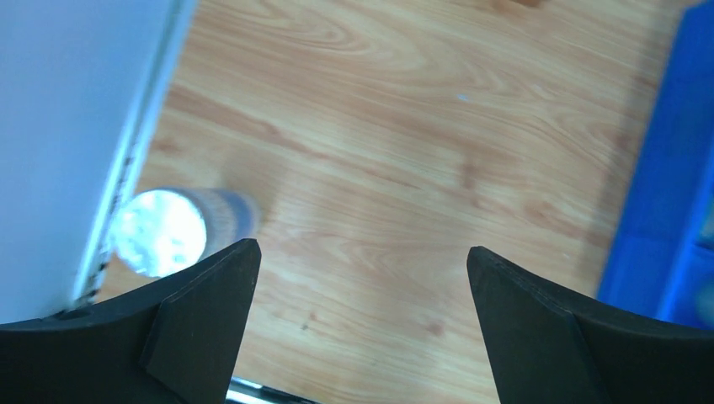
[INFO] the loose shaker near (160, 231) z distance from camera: 222 mm.
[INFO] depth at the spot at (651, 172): 370 mm.
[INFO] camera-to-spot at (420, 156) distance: 381 mm.
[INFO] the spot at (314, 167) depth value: 376 mm.
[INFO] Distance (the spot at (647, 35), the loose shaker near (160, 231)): 502 mm.
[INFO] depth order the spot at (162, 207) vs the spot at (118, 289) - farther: The spot at (118, 289).
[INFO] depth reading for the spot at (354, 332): 384 mm.
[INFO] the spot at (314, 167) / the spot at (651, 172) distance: 347 mm.
